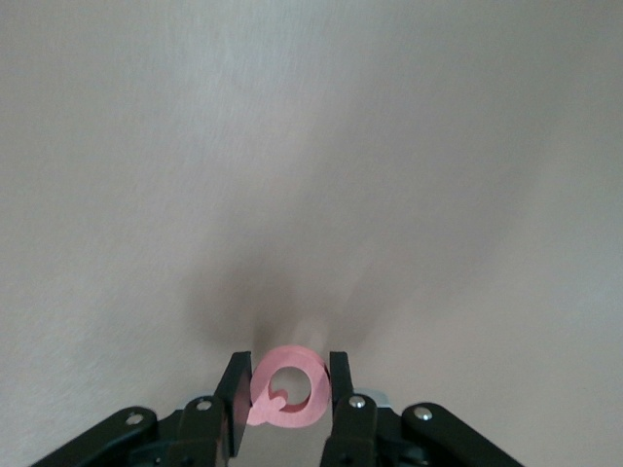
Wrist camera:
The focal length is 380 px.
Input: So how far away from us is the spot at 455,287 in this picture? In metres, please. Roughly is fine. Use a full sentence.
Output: The range from the camera to the spot at 455,287 is 0.19 metres.
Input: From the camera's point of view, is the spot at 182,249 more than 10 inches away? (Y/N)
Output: N.
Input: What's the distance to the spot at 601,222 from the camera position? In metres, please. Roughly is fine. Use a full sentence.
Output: In camera coordinates, the spot at 601,222 has a depth of 0.20 metres.
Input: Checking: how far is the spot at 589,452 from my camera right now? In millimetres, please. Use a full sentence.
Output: From the viewpoint of this photo, the spot at 589,452 is 210 millimetres away.
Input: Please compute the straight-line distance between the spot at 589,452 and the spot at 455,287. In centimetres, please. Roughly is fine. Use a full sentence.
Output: The distance from the spot at 589,452 to the spot at 455,287 is 13 centimetres.
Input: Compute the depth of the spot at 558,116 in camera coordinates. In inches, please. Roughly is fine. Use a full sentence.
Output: The range from the camera to the spot at 558,116 is 8 inches.
